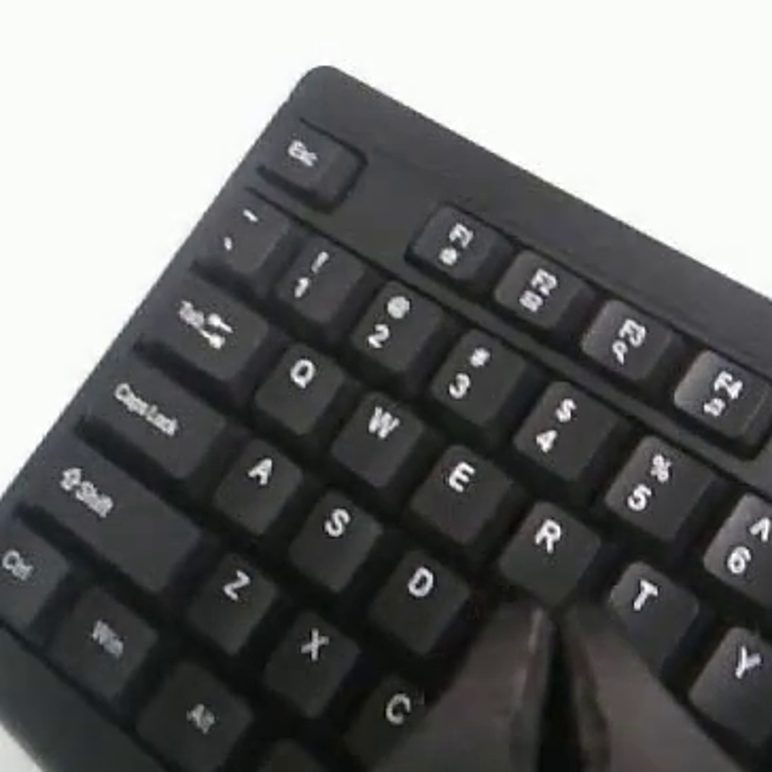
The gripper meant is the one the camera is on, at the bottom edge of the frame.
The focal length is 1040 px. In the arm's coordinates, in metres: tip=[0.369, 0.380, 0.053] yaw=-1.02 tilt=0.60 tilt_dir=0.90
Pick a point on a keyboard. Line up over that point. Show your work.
Keyboard: at (412, 393)
Spot straight below the gripper: (615, 715)
Gap right in the image ≈ -0.037 m
Gap up in the image ≈ 0.056 m
Image right, in the arm's axes = (cos(yaw), sin(yaw)) = (cos(-1.02), sin(-1.02)) = (0.523, -0.852)
Image up, in the arm's axes = (-sin(yaw), cos(yaw)) = (0.852, 0.523)
Move = gap right × image right + gap up × image up = -0.037 × (0.523, -0.852) + 0.056 × (0.852, 0.523) = (0.028, 0.061) m
Target = tip + move = (0.369, 0.380) + (0.028, 0.061) = (0.397, 0.441) m
Distance to move = √(0.028² + 0.061²) = 0.067 m
Lined up before moving (within 0.02 m)? 0.067 ≥ 0.02, so no
